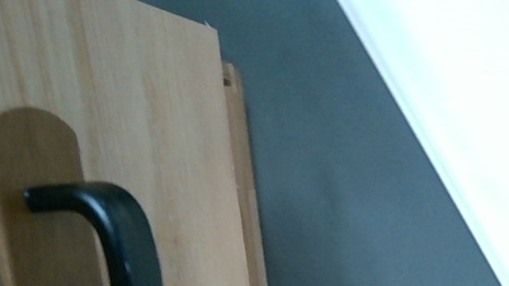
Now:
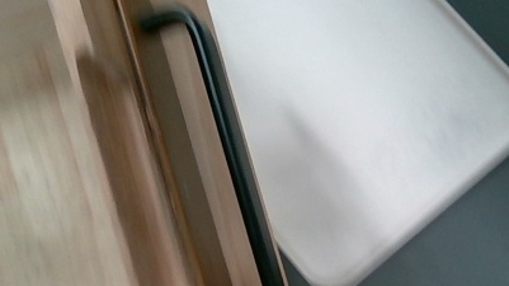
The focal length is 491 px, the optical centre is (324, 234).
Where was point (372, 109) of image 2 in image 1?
out of view
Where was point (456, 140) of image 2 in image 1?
out of view
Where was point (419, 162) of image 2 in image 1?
out of view
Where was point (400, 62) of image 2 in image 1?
out of view
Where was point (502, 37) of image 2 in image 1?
out of view
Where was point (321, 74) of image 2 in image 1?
out of view
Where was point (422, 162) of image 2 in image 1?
out of view
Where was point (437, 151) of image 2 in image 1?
out of view
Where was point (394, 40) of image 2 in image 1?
out of view
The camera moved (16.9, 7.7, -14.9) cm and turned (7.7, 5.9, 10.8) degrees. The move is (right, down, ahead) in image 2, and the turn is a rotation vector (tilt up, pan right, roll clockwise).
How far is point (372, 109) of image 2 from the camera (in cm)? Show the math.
In image 1: out of view, so can't triangulate
Estimated depth ≈ 46.7 cm
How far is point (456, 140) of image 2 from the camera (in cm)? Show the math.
In image 1: out of view, so can't triangulate
Estimated depth ≈ 45.1 cm
